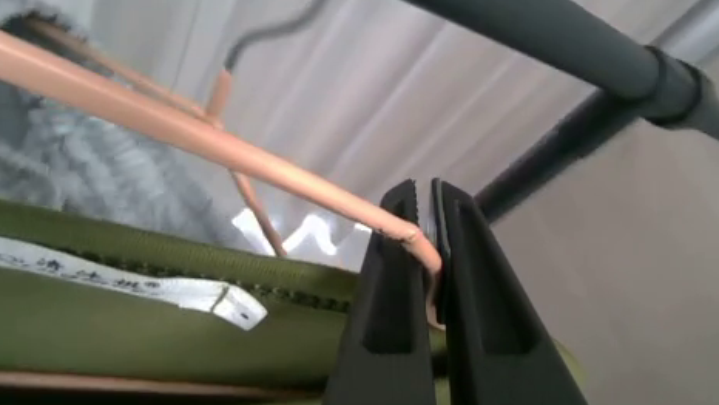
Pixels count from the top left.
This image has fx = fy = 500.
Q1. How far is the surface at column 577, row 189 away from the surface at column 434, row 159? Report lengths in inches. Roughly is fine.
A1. 16

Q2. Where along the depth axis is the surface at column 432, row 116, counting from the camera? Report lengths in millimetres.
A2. 1237

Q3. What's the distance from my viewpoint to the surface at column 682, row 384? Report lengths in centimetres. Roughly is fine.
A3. 109

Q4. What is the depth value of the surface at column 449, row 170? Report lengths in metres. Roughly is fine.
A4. 1.48

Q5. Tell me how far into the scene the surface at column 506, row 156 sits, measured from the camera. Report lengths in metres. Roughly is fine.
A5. 1.51

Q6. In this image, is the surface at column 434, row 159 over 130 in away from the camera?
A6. No

